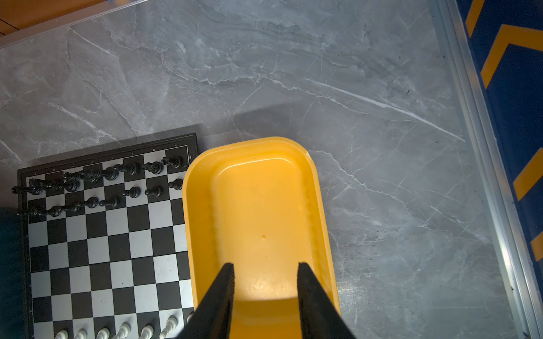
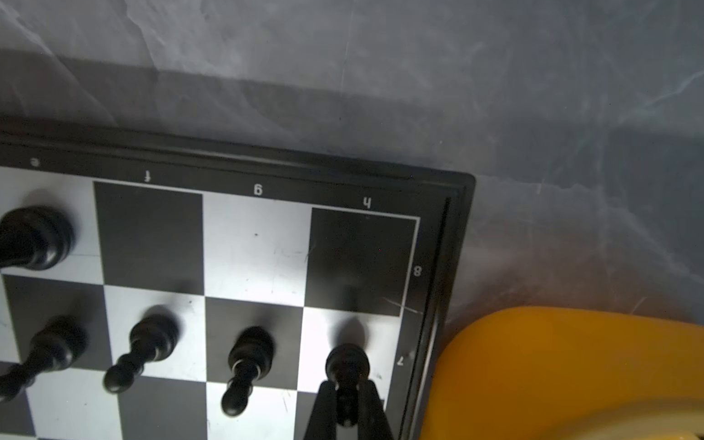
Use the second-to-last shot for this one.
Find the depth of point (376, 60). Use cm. 28.0
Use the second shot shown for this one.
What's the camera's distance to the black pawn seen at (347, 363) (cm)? 10.7
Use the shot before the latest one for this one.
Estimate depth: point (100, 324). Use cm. 28.2
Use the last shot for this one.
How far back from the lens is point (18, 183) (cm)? 9.7
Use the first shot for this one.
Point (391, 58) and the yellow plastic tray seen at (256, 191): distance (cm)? 26.9
